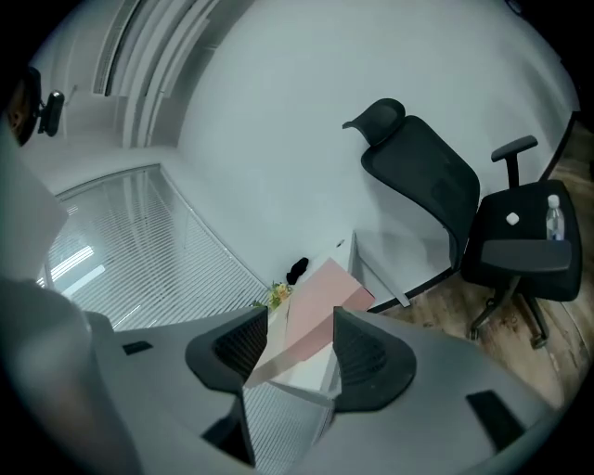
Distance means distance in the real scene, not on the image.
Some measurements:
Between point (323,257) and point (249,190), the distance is 29 inches.
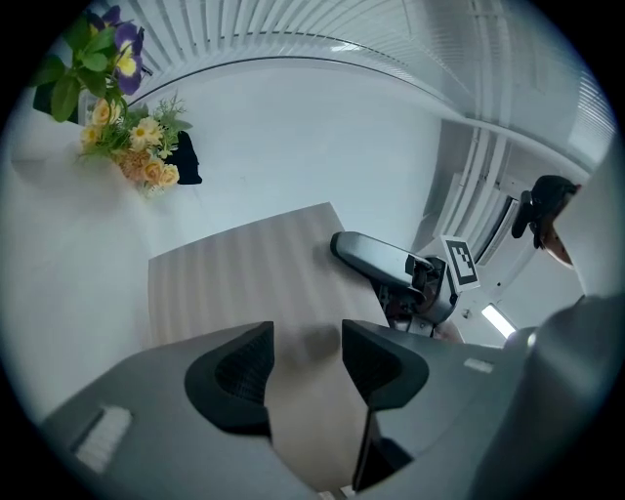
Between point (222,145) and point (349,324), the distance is 26 inches.
